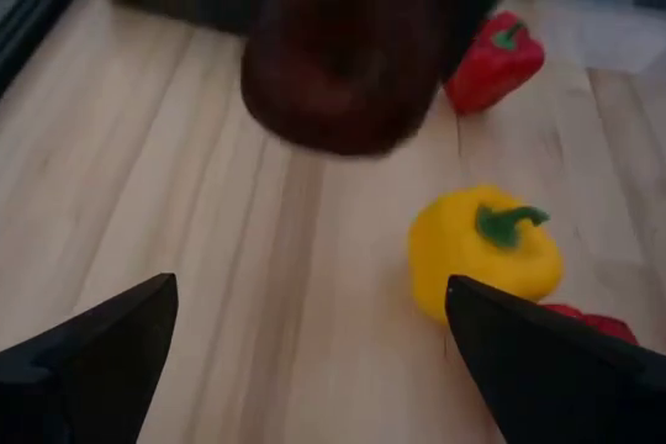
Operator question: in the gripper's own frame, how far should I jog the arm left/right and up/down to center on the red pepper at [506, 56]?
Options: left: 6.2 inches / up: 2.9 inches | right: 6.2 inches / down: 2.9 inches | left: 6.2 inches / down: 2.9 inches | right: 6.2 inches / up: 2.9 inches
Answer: right: 6.2 inches / up: 2.9 inches
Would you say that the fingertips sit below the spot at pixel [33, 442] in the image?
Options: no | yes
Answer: no
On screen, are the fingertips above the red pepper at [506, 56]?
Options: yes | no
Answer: no
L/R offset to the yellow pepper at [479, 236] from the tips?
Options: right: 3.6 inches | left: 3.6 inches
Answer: right: 3.6 inches
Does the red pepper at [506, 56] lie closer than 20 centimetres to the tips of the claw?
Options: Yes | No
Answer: No
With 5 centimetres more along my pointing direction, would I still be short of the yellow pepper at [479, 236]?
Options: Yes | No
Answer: Yes
